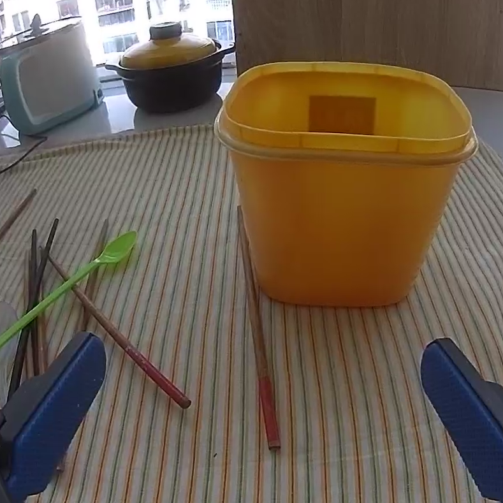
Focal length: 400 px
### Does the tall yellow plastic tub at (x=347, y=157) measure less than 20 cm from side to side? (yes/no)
Yes.

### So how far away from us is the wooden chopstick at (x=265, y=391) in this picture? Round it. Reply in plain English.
23 cm, roughly.

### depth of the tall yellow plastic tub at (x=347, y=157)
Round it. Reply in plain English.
Maybe 18 cm.

